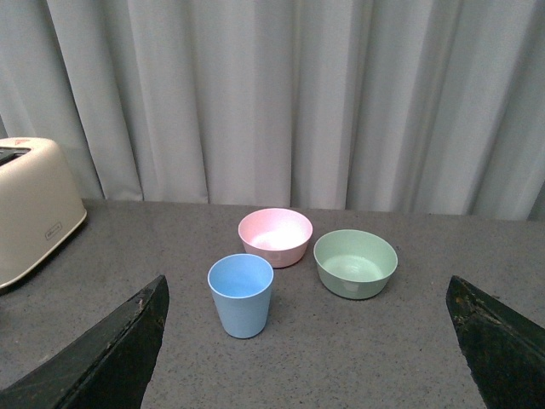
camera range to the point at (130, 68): 0.591 metres.
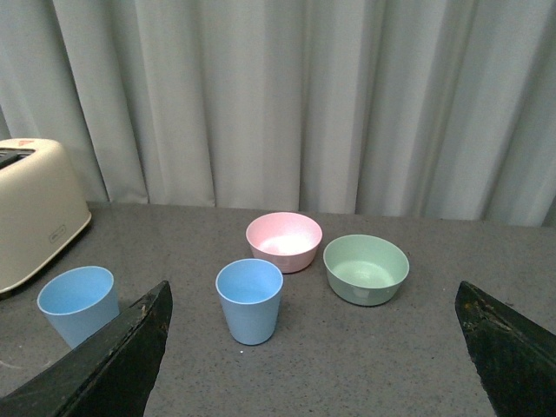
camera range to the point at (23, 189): 0.494 metres.
